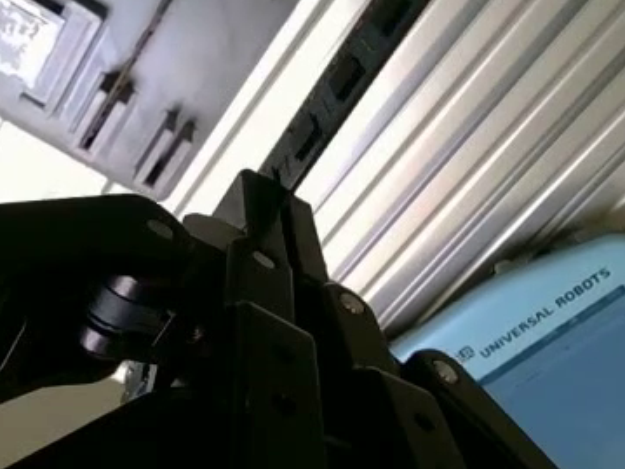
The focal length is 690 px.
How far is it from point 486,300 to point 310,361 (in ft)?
0.976

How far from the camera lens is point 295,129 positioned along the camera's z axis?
16.1 cm

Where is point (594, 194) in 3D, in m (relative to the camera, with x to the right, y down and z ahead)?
(0.153, -0.022, 0.395)

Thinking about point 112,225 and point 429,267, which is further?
point 429,267

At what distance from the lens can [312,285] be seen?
0.125 m

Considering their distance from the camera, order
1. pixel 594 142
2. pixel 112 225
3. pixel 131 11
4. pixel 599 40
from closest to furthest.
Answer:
pixel 112 225 → pixel 131 11 → pixel 599 40 → pixel 594 142

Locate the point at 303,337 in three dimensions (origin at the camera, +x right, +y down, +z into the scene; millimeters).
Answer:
(-1, 14, 97)

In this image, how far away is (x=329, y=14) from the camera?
0.333 metres

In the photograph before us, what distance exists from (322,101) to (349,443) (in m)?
0.084

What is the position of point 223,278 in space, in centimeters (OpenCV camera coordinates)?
(-1.4, 0.7, 10.9)

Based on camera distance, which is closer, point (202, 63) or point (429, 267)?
point (202, 63)

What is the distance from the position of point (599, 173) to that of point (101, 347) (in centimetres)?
34.9

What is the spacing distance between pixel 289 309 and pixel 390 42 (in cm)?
6.2

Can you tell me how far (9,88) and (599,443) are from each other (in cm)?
40.2

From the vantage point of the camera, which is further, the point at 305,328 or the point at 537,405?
the point at 537,405

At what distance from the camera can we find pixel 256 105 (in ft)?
1.147

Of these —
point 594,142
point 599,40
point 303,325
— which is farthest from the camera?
point 594,142

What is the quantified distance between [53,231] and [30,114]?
0.267m

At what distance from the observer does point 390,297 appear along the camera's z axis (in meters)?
0.414

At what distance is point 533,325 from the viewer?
38.6 centimetres

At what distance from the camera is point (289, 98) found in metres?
0.350

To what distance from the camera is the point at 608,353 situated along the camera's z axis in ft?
1.338

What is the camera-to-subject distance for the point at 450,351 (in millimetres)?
385
